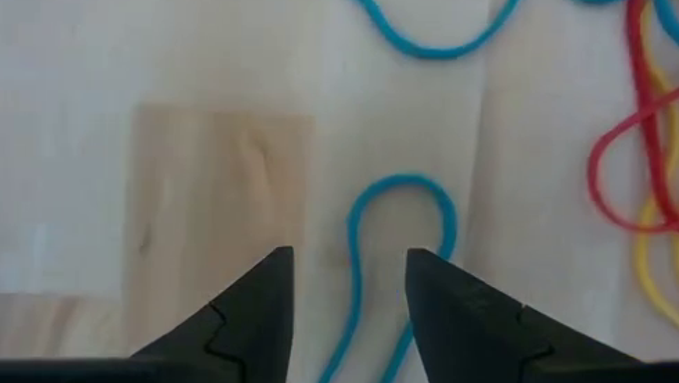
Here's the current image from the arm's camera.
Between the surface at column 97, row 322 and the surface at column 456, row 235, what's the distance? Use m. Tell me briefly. Roughly 0.094 metres in a straight line.
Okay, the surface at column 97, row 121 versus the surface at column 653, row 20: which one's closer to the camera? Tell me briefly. The surface at column 97, row 121 is closest.
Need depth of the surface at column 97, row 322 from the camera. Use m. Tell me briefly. The depth is 0.107 metres.
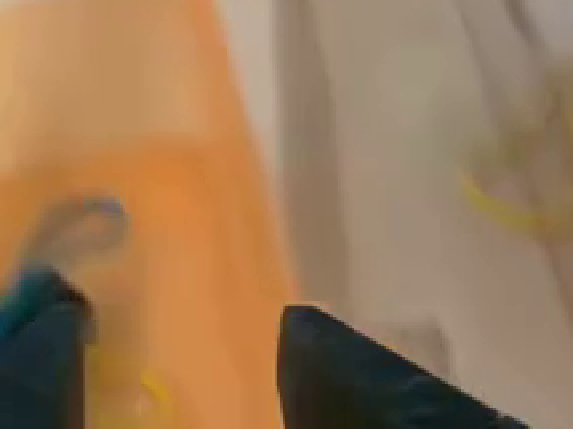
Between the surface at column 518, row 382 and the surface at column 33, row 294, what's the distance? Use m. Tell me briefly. Roughly 0.138 metres in a straight line.
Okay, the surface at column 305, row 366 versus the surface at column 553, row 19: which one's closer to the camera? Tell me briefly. The surface at column 305, row 366 is closest.
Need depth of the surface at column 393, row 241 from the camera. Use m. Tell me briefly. The depth is 0.285 metres.
